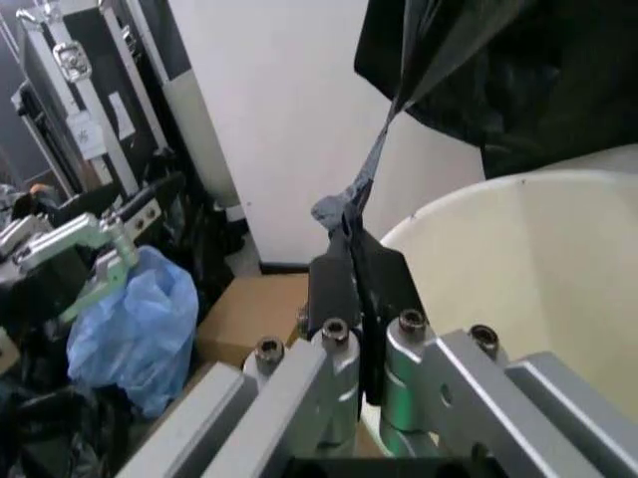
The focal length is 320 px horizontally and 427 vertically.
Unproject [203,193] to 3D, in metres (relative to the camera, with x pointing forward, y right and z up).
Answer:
(1.290, -0.439, 0.141)

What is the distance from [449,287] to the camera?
34.0 centimetres

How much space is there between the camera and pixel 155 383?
2.308 feet

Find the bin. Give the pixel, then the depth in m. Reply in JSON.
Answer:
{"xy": [518, 250], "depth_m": 0.321}

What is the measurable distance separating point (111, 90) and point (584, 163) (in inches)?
48.19

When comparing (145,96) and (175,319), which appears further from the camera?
(145,96)

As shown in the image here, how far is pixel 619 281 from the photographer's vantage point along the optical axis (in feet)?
0.87

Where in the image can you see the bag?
(478, 70)

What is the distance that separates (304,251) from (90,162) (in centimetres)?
73.5

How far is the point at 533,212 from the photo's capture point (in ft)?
1.00

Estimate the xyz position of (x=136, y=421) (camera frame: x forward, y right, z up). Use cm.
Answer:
(68.6, -38.0, -29.1)

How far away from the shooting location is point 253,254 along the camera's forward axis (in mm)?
1115

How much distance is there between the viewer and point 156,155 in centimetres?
104.1

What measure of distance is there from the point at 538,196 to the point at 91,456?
76.8 cm

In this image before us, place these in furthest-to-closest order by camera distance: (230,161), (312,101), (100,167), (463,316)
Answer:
(100,167)
(230,161)
(312,101)
(463,316)

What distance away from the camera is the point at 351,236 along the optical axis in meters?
0.12

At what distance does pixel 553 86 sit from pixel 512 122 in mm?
50

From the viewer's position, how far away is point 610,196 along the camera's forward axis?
258 millimetres

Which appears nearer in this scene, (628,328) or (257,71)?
(628,328)
